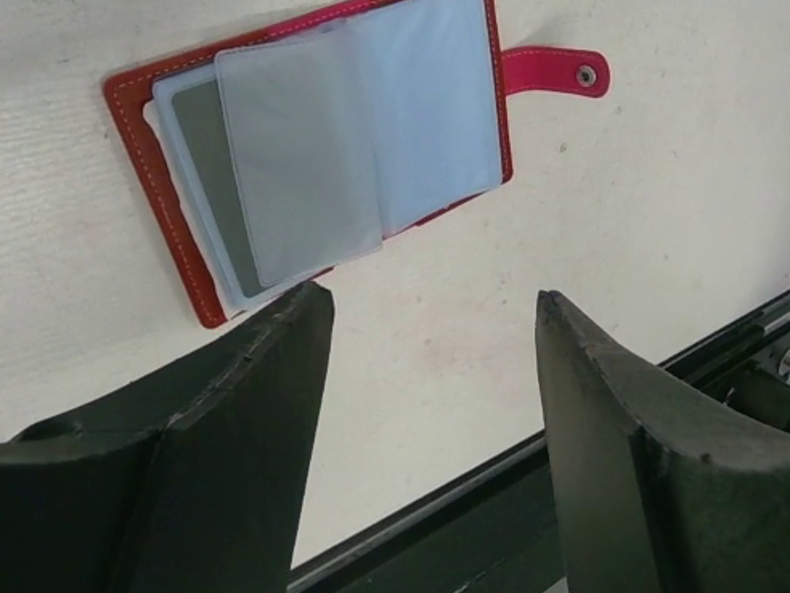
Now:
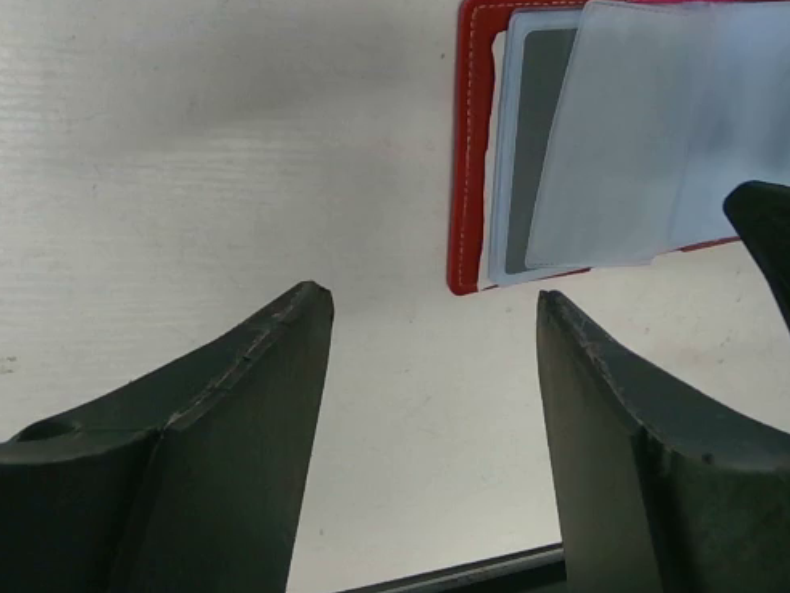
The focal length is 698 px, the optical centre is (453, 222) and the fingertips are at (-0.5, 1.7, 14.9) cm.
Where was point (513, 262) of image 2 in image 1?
[248, 286]
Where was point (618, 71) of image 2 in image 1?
[275, 101]
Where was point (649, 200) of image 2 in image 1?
[354, 196]
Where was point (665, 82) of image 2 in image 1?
[326, 96]
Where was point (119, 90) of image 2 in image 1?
out of view
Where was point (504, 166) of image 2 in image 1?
[202, 210]
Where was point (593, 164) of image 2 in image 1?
[287, 184]
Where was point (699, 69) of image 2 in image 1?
[354, 77]
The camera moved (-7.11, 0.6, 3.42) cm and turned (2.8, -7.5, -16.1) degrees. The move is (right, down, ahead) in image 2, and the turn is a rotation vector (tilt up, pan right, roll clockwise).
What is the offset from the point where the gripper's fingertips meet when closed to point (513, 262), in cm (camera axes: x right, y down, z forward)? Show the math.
Match in image 1: (248, 286)
Lens distortion: small
With the camera's turn undone = (248, 286) rotated by (-2.8, 7.5, 16.1) degrees = (328, 272)
Shift in x = 328 - 513 = -185 px
Pixels from centre = 328 - 453 = -125 px
Depth = (focal length * move right - pixels from centre * move ahead) / shift = (698 * (-7.11) - (-125) * 3.42) / (-185) = (-4962.78 - (-427.5)) / (-185) = -4535.28 / (-185) = 24.5 cm
Right of the camera = (x - centre x) * depth / focal length = (513 - 453) * 24.5 / 698 = 2.1 cm
Down from the camera = (y - centre y) * depth / focal length = (262 - 222) * 24.5 / 698 = 1.4 cm
Offset = (right, down, depth) - fingertips = (2.1, 1.4, 24.5) - (-0.5, 1.7, 14.9) = (2.6, -0.3, 9.6) cm
Between the fingers? no
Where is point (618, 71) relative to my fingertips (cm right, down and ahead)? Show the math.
Match in image 1: (275, 101)
Lens distortion: small
With the camera's turn undone = (275, 101) rotated by (-2.8, 7.5, 16.1) degrees = (404, 107)
Shift in x = 404 - 618 = -214 px
Pixels from centre = 404 - 453 = -49 px
Depth = (focal length * move right - pixels from centre * move ahead) / shift = (698 * (-7.11) - (-49) * 3.42) / (-214) = (-4962.78 - (-167.58)) / (-214) = -4795.2 / (-214) = 22.4 cm
Right of the camera = (x - centre x) * depth / focal length = (618 - 453) * 22.4 / 698 = 5.3 cm
Down from the camera = (y - centre y) * depth / focal length = (71 - 222) * 22.4 / 698 = -4.8 cm
Offset = (right, down, depth) - fingertips = (5.3, -4.8, 22.4) - (-0.5, 1.7, 14.9) = (5.8, -6.5, 7.5) cm
Between the fingers? no
